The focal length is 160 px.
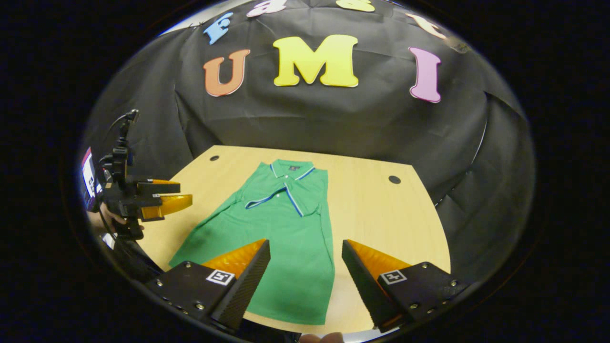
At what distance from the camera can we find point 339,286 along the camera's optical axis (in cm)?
23.5

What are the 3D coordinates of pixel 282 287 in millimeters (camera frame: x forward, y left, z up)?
(235, 47, -263)

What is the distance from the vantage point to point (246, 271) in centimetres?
8.2

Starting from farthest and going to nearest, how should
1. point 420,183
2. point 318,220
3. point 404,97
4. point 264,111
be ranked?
point 264,111, point 420,183, point 404,97, point 318,220

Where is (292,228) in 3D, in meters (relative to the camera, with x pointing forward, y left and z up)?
(0.371, 0.034, -0.155)

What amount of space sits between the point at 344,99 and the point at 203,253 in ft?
2.457

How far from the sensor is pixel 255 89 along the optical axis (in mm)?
570

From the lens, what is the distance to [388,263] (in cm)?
8.6

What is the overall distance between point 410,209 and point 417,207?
33 millimetres

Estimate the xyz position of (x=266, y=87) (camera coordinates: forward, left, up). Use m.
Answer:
(0.557, 0.173, 0.444)

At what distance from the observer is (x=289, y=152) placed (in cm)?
72.1

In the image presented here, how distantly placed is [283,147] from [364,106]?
0.442 m

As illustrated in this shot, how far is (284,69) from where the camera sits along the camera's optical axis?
492 millimetres

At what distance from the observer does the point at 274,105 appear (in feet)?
1.994

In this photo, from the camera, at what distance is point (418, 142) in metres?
0.542

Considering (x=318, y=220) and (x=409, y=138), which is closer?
(x=318, y=220)

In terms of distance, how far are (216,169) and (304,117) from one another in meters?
0.471

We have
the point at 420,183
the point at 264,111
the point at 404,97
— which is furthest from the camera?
the point at 264,111

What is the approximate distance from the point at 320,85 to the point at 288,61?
0.191 metres

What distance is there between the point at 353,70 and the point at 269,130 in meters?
0.497

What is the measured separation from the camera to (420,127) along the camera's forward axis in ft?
1.630

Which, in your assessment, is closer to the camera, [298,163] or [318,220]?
[318,220]

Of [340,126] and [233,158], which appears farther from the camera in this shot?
[233,158]
